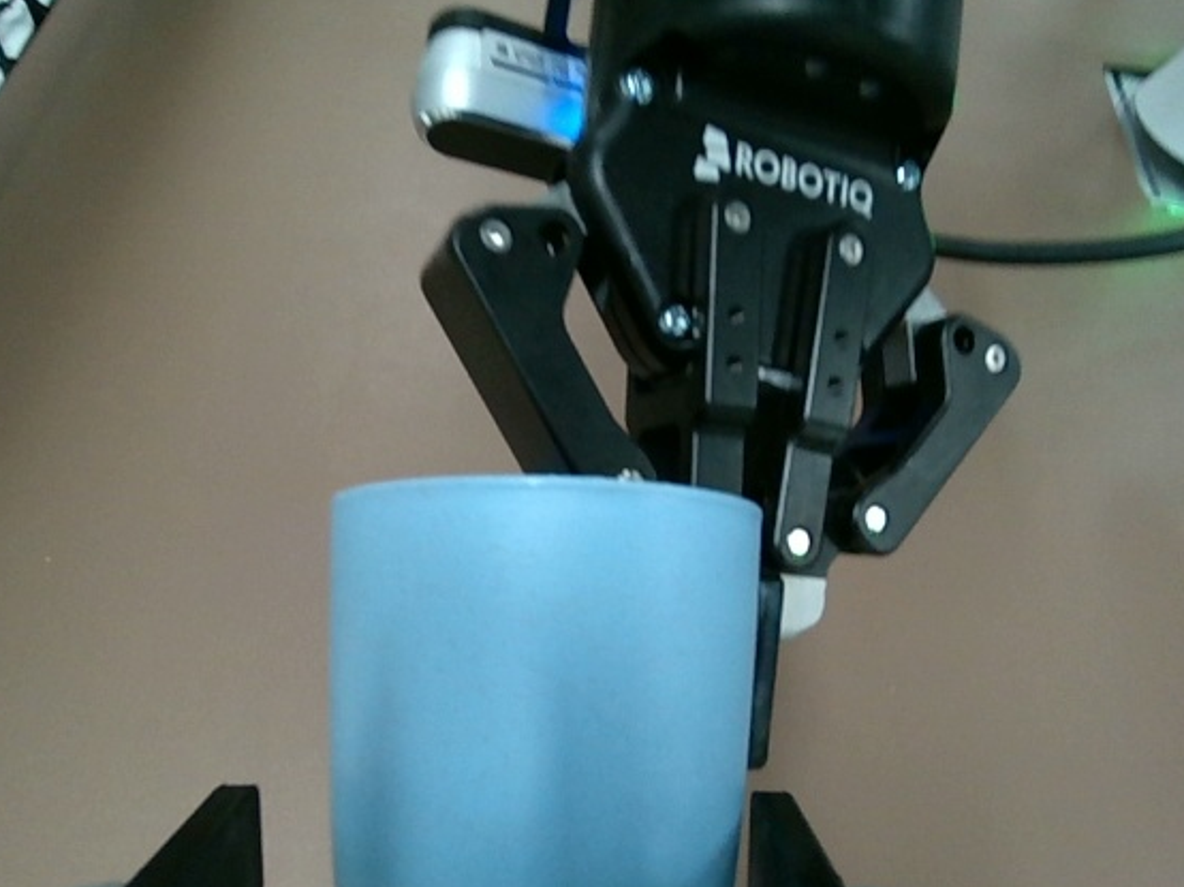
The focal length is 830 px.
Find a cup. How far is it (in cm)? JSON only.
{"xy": [543, 729], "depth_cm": 11.0}
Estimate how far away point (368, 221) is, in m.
0.593
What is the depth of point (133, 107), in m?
0.615
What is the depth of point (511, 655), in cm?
11.0
